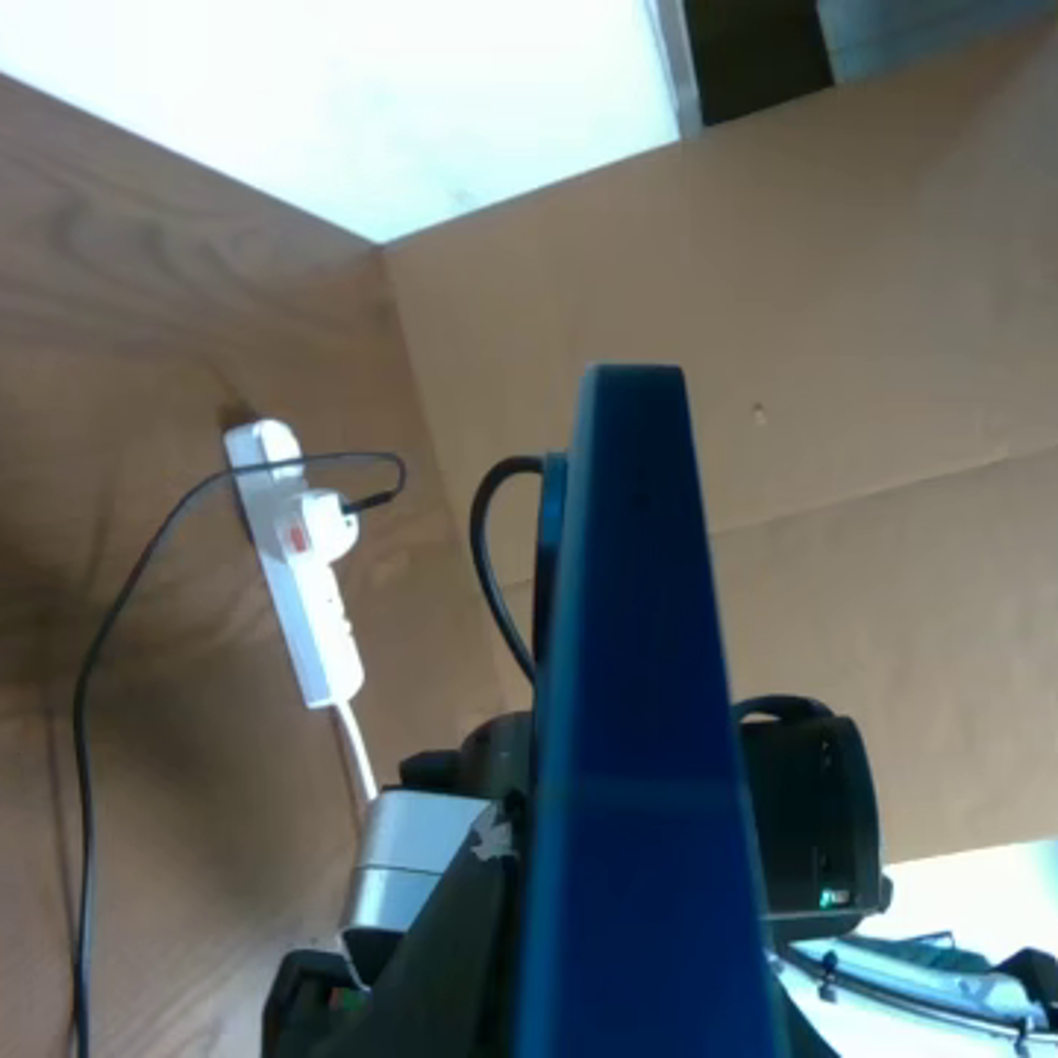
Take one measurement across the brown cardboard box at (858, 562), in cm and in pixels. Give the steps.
Physical span ≈ 79.5 cm
Edge pixels: (735, 125), (940, 852)
Apparent span = √((940 - 735)² + (852 - 125)²) = 755 px
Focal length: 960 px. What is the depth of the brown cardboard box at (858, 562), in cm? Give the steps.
Distance = focal length × physical span / apparent span = 960 × 79.5 / 755 = 101.1 cm
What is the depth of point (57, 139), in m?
0.569
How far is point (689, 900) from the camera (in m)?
0.063
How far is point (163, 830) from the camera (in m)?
0.508
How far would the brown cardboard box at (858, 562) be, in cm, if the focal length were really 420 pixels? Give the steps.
Distance = focal length × physical span / apparent span = 420 × 79.5 / 755 = 44.2 cm
